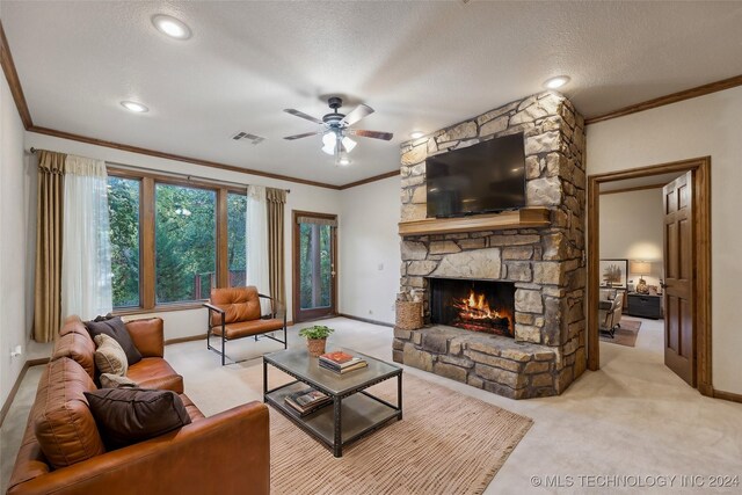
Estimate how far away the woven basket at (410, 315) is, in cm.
378.7
